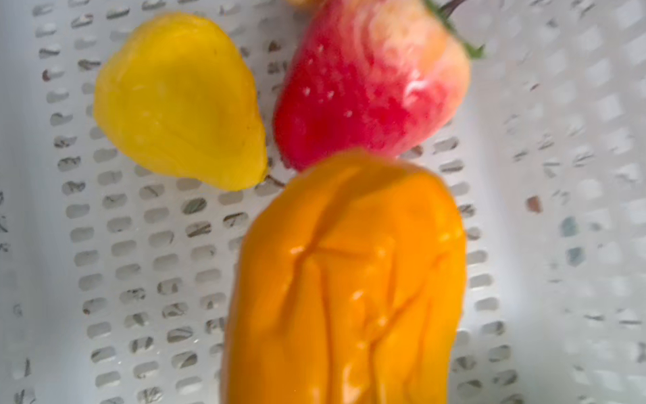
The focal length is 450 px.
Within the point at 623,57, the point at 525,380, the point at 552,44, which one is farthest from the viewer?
the point at 525,380

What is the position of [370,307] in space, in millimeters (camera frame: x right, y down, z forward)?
(7, 14, 62)

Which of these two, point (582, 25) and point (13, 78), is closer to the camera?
point (582, 25)

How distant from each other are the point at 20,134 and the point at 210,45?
104 mm

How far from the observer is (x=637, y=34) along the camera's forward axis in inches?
5.18

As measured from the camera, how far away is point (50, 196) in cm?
19.4

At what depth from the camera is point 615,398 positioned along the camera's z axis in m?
0.16

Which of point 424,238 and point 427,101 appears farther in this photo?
point 427,101

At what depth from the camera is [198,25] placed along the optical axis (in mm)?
150

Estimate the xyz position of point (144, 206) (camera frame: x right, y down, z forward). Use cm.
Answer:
(-7.5, 0.2, 19.4)

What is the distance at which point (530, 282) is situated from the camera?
192 mm

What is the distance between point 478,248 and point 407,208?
0.14 m

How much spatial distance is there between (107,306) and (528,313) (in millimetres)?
178

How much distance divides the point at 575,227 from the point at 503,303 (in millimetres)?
45

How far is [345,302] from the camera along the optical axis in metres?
0.06

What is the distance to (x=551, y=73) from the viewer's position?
16.6 centimetres

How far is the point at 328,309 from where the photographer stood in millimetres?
62

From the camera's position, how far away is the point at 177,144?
15.1 cm

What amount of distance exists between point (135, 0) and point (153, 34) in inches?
2.94

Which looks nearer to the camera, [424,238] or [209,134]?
[424,238]

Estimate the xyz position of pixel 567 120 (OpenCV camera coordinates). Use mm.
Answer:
(87, -27, 162)

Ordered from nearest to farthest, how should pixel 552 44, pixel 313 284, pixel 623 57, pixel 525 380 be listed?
pixel 313 284 < pixel 623 57 < pixel 552 44 < pixel 525 380

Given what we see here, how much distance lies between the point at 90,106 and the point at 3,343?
95 mm
